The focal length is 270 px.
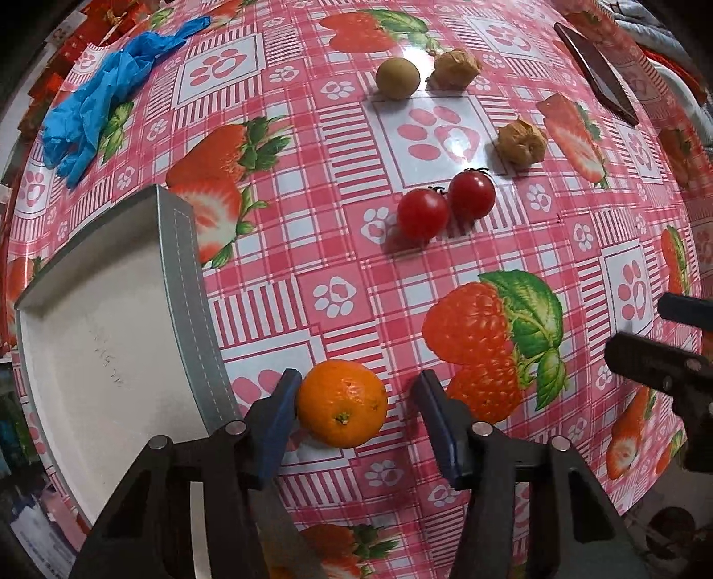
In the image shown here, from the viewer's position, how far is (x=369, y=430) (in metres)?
0.098

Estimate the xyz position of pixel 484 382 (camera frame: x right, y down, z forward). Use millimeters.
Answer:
(63, 40, 125)

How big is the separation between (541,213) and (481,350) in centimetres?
8.8

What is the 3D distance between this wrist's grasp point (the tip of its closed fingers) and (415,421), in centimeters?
3.7

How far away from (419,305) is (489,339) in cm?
4.0

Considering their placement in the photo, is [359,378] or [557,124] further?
[557,124]

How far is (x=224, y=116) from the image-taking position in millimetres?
127

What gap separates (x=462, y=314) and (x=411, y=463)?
0.266 ft

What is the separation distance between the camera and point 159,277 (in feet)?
0.396

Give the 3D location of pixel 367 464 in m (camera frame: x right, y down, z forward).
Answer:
(0.004, 0.082, 0.123)

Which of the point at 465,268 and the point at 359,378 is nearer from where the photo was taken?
the point at 359,378

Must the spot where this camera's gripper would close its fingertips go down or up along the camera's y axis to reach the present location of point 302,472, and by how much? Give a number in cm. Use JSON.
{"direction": "down", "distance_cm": 5.4}

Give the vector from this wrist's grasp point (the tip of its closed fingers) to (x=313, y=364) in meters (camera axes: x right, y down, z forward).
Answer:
(-0.021, -0.006, -0.006)

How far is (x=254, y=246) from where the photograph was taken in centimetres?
12.6

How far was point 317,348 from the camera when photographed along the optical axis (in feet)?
0.409

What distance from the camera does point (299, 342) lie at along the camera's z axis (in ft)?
0.410

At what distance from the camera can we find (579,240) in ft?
0.416

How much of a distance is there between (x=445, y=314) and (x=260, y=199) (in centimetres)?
10.8

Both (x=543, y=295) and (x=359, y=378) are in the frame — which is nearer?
(x=359, y=378)

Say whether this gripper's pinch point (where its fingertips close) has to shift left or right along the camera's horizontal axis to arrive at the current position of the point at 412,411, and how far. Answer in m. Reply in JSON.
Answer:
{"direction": "right", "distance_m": 0.026}

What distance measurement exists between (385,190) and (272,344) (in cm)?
9.2

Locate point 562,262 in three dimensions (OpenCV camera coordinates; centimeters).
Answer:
(11.9, -2.4, 12.7)

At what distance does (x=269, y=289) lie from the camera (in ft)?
0.412

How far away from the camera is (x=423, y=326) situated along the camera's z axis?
0.412ft

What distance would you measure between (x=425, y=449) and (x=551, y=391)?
81 mm
